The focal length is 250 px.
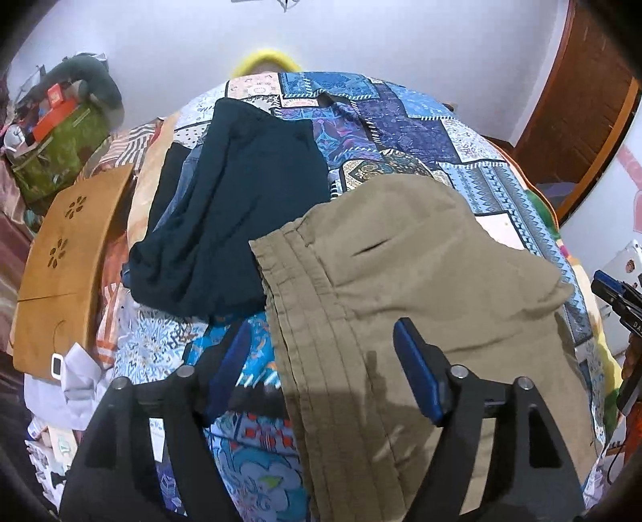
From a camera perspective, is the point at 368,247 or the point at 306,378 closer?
the point at 306,378

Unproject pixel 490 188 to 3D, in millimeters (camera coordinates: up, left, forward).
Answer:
(141, -335, 393)

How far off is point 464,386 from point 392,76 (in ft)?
5.25

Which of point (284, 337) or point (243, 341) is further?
point (284, 337)

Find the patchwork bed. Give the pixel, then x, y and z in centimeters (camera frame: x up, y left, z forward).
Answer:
(401,133), at (27.9, -17.6, 47.9)

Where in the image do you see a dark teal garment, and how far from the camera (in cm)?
(240, 209), 29.6 cm

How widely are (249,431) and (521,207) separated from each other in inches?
21.30

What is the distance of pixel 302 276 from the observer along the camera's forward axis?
0.693ft

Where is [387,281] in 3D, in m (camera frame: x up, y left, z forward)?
(-0.018, -0.053, 0.197)

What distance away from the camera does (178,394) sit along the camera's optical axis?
0.188 feet

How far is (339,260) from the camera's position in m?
0.22

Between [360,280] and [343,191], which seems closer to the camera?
[360,280]

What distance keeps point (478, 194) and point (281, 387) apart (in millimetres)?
453

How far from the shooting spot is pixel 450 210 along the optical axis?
0.24m

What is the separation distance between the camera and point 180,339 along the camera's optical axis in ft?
0.82

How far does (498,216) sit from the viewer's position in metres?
0.36

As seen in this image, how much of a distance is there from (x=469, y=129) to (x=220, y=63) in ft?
3.88

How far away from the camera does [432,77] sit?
114.2 centimetres

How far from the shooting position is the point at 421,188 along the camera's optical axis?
0.911 ft

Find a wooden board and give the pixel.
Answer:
[68, 261]
